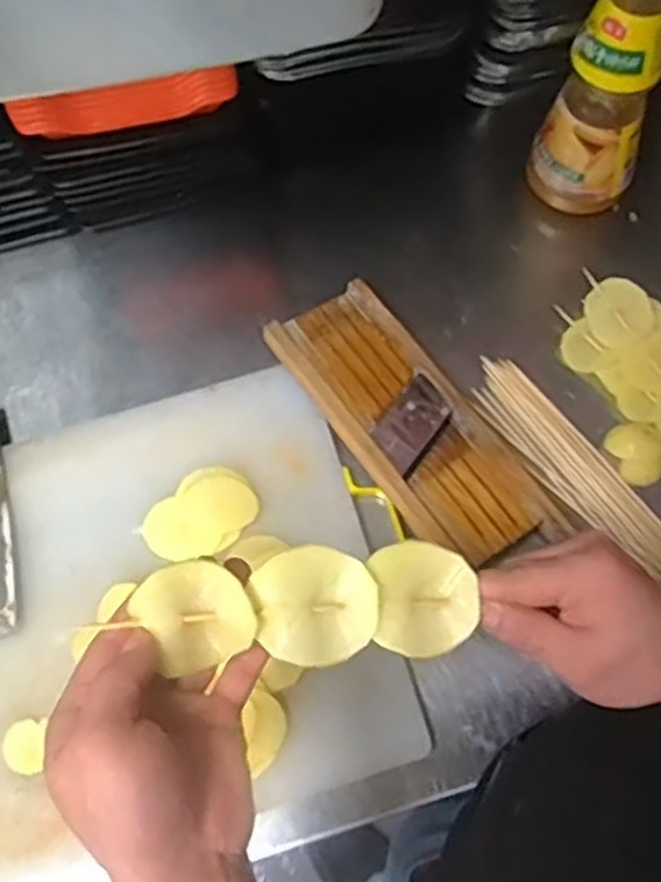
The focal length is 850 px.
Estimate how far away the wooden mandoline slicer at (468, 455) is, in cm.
68.9
